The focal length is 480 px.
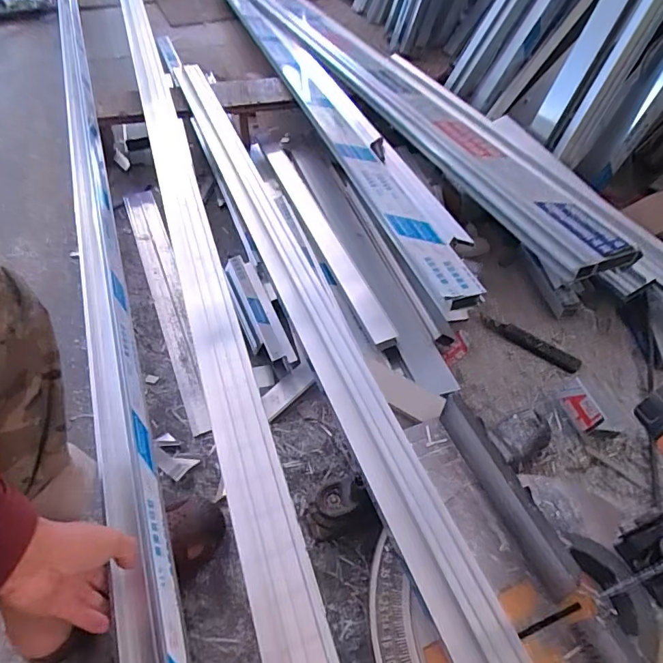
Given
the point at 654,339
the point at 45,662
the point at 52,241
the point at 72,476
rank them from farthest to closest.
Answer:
the point at 52,241, the point at 654,339, the point at 45,662, the point at 72,476

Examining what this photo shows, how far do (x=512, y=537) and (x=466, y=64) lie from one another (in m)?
1.185

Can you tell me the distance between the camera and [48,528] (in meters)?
0.402

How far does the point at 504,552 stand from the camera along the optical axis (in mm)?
512

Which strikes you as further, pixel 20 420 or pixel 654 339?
pixel 654 339

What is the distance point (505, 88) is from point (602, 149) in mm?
309

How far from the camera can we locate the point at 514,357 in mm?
834

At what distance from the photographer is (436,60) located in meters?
1.507

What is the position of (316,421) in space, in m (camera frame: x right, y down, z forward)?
(-0.023, 0.143, 0.760)

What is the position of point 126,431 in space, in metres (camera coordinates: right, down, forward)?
(-0.253, 0.124, 0.591)

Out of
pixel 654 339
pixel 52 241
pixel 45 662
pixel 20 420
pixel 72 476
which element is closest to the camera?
pixel 20 420

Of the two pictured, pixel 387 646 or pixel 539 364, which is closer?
pixel 387 646

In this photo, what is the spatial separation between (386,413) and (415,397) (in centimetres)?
10.2

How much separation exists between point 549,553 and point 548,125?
0.963 m

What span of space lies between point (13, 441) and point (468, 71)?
130.2 cm

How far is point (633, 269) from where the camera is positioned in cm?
82.3

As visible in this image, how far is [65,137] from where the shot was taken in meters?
1.424

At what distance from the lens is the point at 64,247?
1.052 meters

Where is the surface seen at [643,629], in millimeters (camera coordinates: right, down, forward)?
(294, 281, 450)

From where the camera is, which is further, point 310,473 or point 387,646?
point 310,473

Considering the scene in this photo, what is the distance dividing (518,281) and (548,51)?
0.606 metres

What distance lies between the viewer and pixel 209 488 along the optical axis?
2.318ft

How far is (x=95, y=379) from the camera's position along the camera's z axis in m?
0.662
